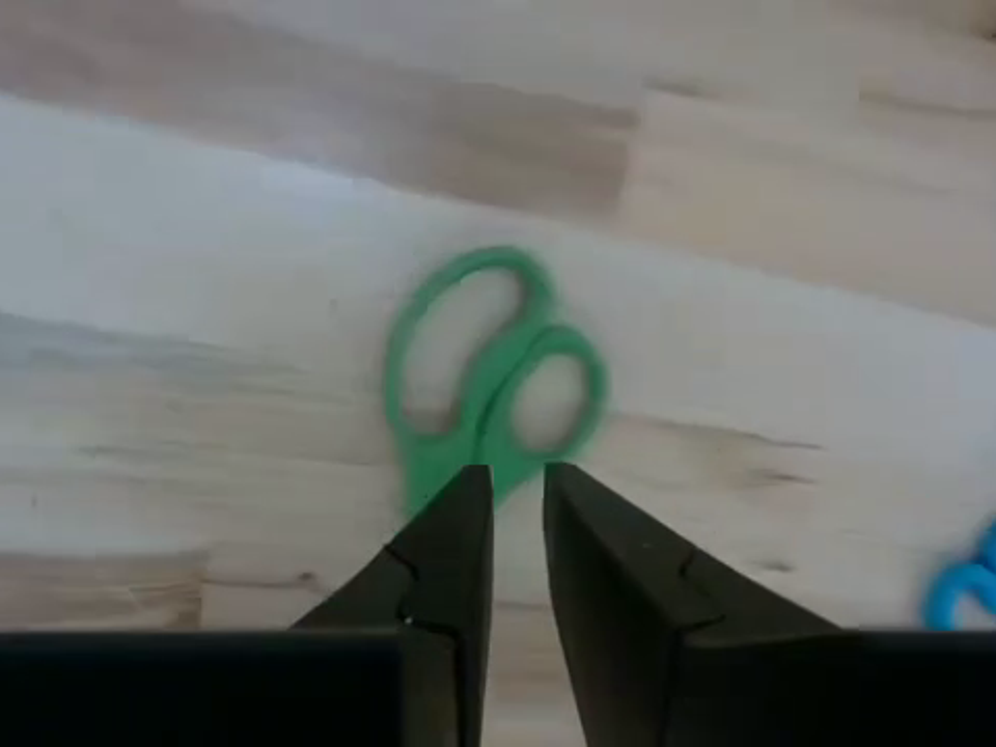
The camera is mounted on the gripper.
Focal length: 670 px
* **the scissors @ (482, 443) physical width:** 5.5 centimeters.
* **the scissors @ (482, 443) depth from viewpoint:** 16.3 centimeters.
